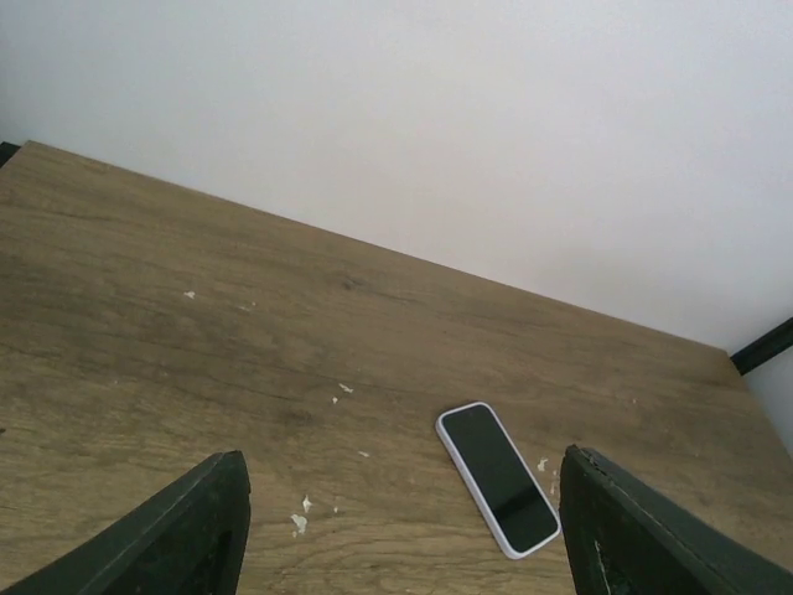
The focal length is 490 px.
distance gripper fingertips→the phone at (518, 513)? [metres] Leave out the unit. 0.426
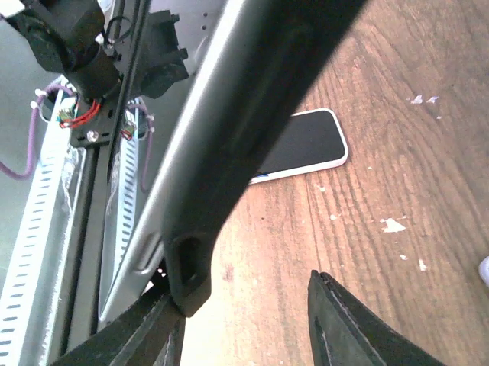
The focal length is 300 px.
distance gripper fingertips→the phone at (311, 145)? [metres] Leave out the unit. 0.261
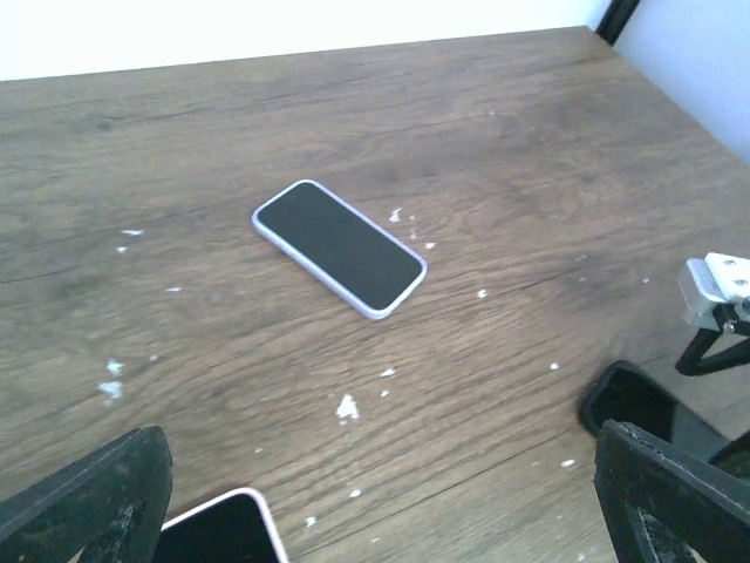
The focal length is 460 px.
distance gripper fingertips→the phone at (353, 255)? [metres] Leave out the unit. 0.309
